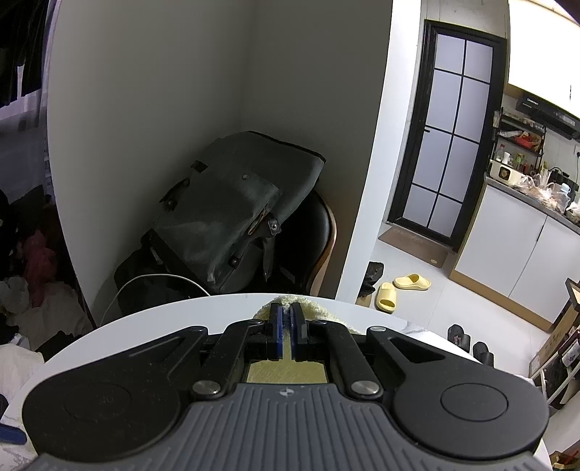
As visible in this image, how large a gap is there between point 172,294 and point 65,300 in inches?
41.11

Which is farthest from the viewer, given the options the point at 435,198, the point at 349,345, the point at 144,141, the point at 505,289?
the point at 435,198

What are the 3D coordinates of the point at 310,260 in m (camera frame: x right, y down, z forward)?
(0.050, 0.032, 0.581)

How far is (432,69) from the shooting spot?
160.2 cm

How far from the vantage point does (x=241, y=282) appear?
23.49 inches

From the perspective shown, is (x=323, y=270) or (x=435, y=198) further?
(x=435, y=198)

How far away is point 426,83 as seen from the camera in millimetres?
1683

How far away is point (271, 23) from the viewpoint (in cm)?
59.5

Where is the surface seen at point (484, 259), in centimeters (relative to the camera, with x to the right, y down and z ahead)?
(130.9, 9.3, 143.6)

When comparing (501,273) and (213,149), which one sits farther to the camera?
(501,273)

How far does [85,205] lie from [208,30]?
59.0cm

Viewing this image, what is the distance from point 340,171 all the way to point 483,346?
1262mm

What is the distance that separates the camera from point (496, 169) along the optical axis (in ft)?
4.217

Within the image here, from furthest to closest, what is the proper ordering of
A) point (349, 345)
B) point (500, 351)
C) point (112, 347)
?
point (500, 351), point (112, 347), point (349, 345)

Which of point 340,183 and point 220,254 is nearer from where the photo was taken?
point 220,254

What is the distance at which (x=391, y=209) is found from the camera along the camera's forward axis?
230.4 centimetres

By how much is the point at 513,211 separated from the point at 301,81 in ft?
4.895

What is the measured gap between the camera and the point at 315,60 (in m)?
0.576

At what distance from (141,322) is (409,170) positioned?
228.7 centimetres

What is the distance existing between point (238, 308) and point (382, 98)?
0.548m

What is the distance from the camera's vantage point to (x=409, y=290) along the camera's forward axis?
5.046ft

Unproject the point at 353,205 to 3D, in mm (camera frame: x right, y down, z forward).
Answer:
(167, -100, 667)

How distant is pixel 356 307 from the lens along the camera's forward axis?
327mm
